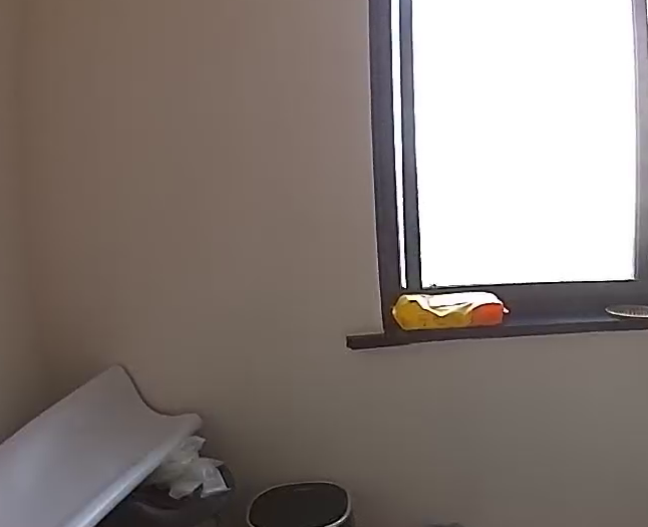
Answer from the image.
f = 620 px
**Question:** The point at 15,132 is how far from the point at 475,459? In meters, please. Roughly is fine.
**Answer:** 1.4

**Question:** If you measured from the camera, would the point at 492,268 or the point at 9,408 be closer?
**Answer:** point at 9,408

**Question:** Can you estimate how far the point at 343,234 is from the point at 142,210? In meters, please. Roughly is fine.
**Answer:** 0.5

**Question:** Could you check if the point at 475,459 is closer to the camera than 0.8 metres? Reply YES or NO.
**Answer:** NO

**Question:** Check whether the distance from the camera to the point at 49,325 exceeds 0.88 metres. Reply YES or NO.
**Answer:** YES

